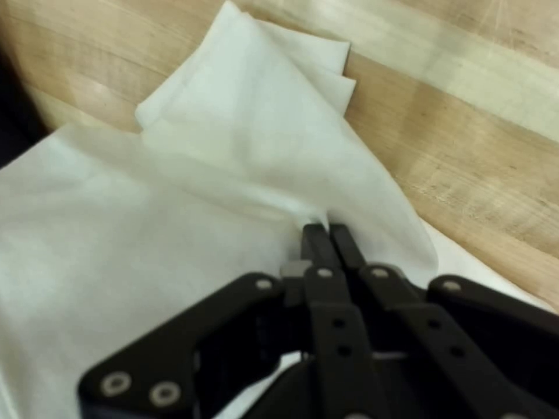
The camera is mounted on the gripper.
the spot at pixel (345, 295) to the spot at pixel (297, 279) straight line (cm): 2
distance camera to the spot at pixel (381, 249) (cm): 17
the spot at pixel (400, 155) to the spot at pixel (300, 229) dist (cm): 8
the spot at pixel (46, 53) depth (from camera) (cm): 25
